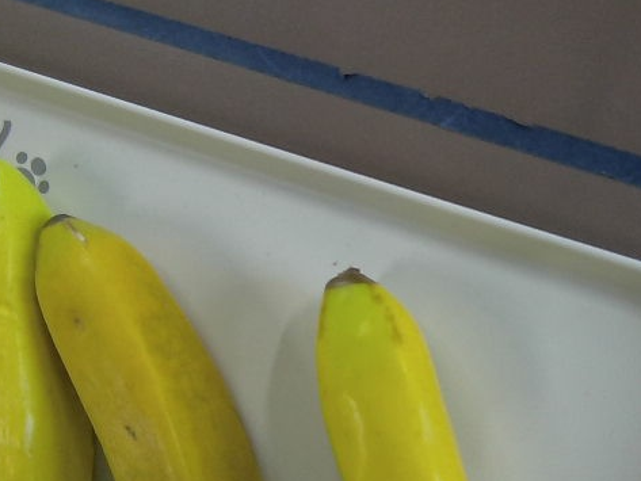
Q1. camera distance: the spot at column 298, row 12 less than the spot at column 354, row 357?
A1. no

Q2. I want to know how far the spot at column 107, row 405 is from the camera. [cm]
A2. 19

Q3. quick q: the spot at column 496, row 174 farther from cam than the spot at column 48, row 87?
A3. no

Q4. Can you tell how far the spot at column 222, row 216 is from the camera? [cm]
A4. 23

